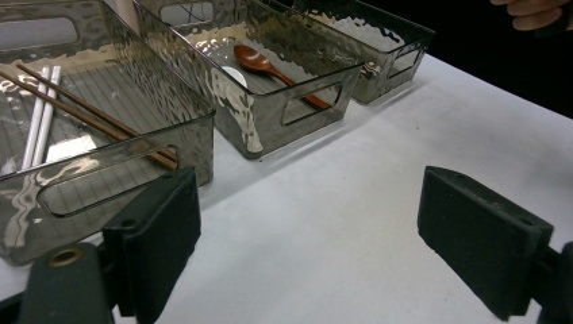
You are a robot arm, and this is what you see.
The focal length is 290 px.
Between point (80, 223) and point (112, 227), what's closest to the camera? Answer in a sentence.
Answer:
Point (112, 227) is nearer the lens.
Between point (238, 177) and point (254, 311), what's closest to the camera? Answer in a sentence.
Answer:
Point (254, 311) is nearer the lens.
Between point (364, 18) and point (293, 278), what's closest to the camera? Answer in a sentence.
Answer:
Point (293, 278) is nearer the lens.
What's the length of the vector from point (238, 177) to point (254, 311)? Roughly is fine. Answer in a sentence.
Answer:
It comes to 120 millimeters.
